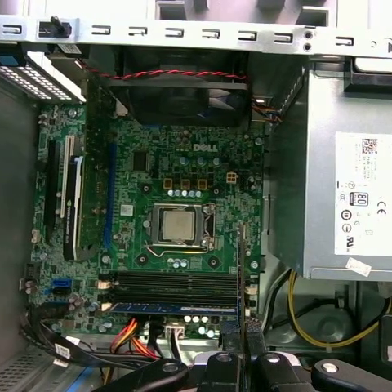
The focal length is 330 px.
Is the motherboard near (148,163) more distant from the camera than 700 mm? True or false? false
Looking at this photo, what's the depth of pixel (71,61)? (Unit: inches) 10.0
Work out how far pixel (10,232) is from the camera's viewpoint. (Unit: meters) 0.327
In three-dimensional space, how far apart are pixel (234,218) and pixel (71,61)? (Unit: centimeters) 20.6
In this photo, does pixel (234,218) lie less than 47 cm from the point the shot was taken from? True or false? true
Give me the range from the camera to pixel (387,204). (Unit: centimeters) 19.6
